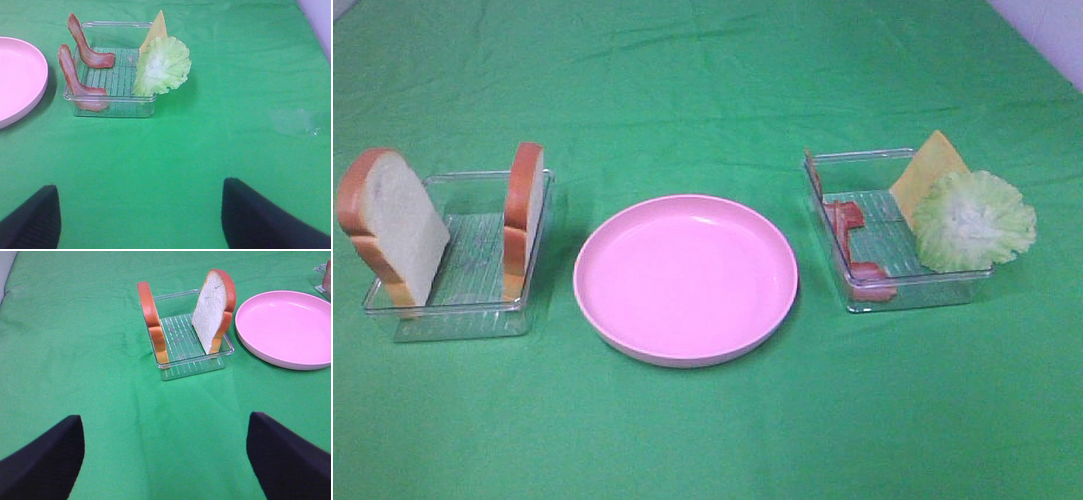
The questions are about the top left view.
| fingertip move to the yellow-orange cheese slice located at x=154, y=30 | right: 0.039 meters, up: 0.036 meters and forward: 0.424 meters |
